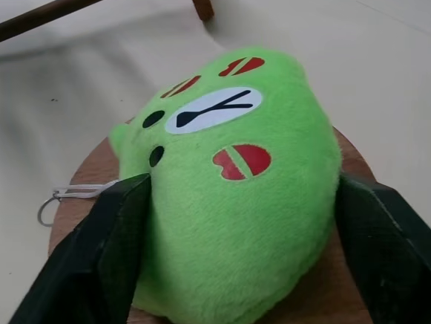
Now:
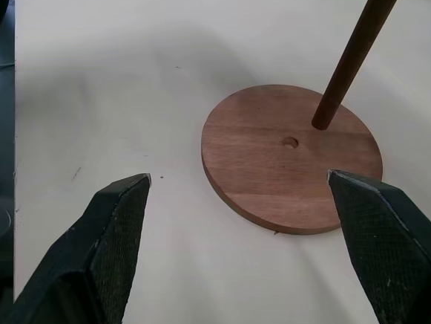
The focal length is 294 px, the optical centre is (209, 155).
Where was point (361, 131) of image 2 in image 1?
[349, 149]
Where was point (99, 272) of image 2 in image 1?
on the gripper
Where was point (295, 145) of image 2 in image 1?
hidden
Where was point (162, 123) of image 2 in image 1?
[21, 203]
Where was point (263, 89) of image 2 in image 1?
hidden
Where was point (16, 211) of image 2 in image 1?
out of view
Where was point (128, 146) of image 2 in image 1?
out of view
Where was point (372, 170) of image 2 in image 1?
hidden
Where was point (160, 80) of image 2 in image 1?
[32, 127]
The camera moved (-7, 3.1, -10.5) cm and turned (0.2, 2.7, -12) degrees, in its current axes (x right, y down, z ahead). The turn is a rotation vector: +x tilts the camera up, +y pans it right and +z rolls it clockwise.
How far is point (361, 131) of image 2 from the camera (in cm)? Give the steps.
Match in image 1: (349, 149)
Lens distortion: small
Without the rotation = (349, 149) rotated by (-0.2, -2.7, 12) degrees = (331, 177)
Disparity in y = 177 − 131 = 46 px
Pixels from centre = 177 − 155 = 22 px
Depth = (focal length × move down − pixels from centre × move ahead) / disparity = (294 × 3.1 − 22 × (-10.5)) / 46 = (911.4 − (-231)) / 46 = 1142.4 / 46 = 24.8 cm
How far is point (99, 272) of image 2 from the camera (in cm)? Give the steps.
Match in image 1: it moves with the camera, so can't triangulate
Depth ≈ 6.1 cm
